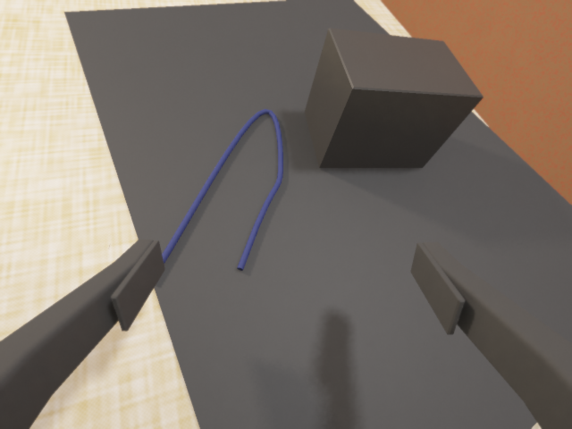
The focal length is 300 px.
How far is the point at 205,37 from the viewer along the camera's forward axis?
0.288 meters

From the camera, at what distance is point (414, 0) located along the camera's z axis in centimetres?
66.2

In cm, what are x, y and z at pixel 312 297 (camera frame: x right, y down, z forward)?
(1.5, 4.7, 17.4)

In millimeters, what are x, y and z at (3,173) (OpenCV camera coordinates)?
(-169, -24, 181)

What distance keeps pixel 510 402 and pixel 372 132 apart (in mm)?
173

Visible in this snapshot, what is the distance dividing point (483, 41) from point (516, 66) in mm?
83

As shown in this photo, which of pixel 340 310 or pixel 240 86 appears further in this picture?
pixel 240 86

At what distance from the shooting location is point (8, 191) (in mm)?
176

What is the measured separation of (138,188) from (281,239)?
9.5 cm

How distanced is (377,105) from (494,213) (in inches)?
5.35

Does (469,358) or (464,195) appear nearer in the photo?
(469,358)

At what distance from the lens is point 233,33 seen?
0.300m

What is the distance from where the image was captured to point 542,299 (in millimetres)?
201

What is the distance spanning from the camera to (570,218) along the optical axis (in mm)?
248

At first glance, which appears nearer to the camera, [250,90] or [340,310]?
[340,310]

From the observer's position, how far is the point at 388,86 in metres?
0.175

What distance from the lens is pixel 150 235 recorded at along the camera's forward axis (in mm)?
175
